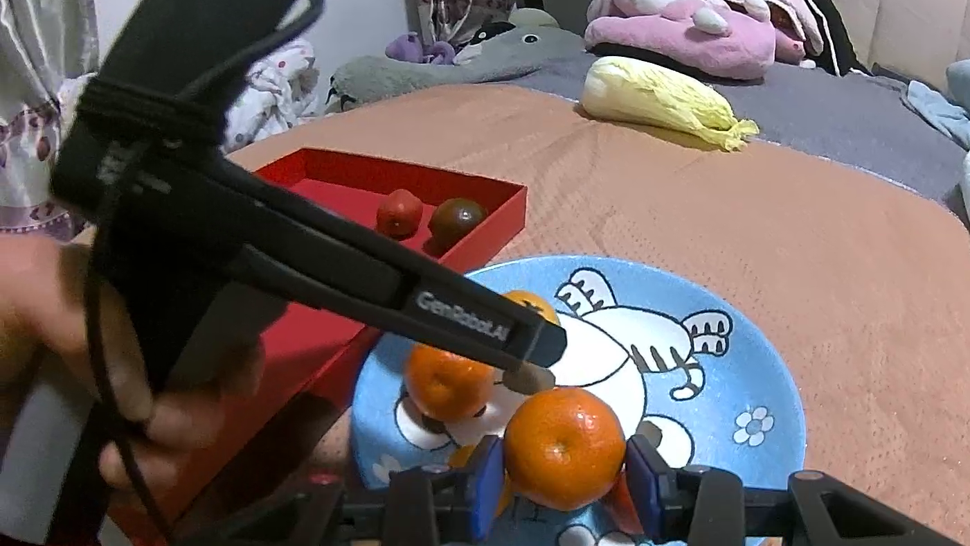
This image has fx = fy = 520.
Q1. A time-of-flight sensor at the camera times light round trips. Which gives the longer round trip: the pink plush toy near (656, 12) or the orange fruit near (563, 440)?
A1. The pink plush toy

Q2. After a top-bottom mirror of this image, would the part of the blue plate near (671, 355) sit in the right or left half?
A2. Right

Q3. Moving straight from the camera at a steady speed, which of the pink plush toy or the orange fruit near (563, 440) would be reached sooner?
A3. The orange fruit

